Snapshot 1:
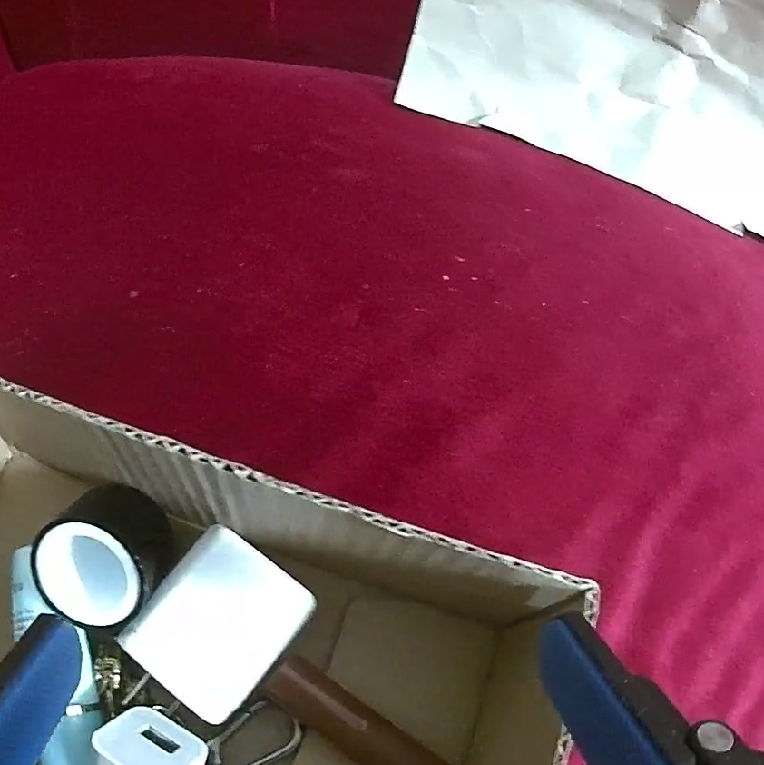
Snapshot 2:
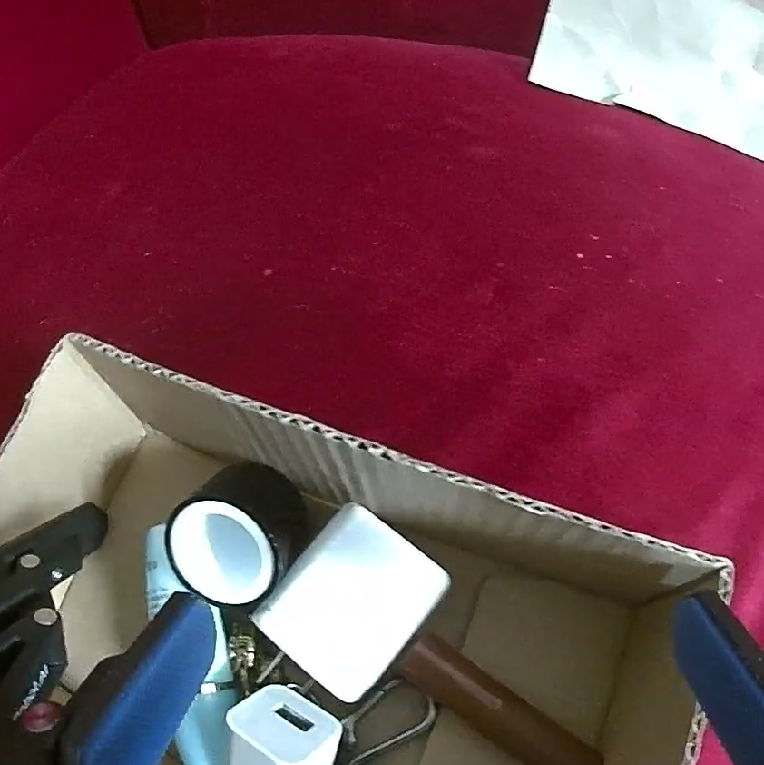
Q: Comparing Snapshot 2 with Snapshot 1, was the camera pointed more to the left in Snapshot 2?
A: yes
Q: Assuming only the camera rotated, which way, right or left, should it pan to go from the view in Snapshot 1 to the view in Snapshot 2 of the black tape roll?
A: left
